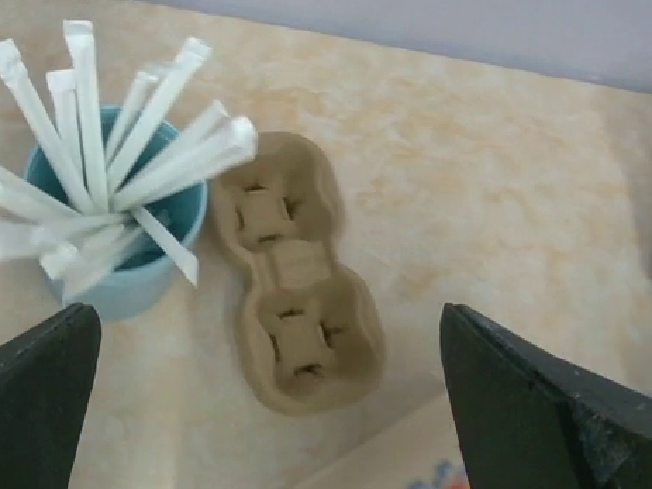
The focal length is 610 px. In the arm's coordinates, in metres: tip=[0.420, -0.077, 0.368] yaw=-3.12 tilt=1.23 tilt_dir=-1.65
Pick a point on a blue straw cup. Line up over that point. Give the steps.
Blue straw cup: pixel (131, 289)
Spot straight below the gripper: (147, 414)
Gap right in the picture ≈ -0.024 m
Gap up in the picture ≈ 0.067 m
Picture right, in the arm's axes = (cos(yaw), sin(yaw)) = (cos(-3.12), sin(-3.12)) = (-1.000, -0.022)
Picture up, in the arm's axes = (-sin(yaw), cos(yaw)) = (0.022, -1.000)
Move = gap right × picture right + gap up × picture up = -0.024 × (-1.000, -0.022) + 0.067 × (0.022, -1.000) = (0.025, -0.066) m
Goal = tip + move = (0.420, -0.077) + (0.025, -0.066) = (0.445, -0.143) m
Distance to move = √(0.025² + (-0.066)²) = 0.071 m
Lined up before moving (within 0.02 m)? 0.071 ≥ 0.02, so no
